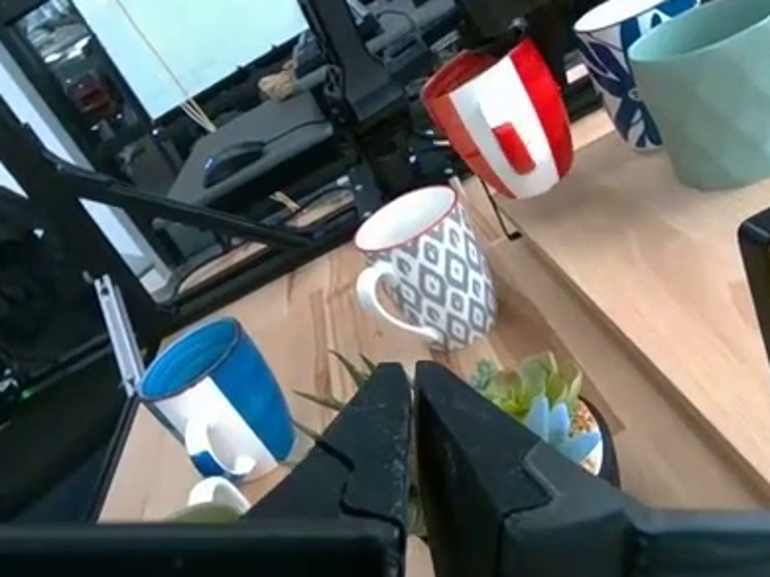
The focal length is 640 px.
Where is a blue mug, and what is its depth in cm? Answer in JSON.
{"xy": [209, 388], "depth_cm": 43.1}
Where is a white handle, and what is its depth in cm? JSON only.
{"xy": [381, 270], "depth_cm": 45.0}
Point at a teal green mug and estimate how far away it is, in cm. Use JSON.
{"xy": [713, 62], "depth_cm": 35.9}
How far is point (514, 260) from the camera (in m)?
0.564
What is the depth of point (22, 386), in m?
0.876
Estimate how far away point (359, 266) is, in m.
0.717
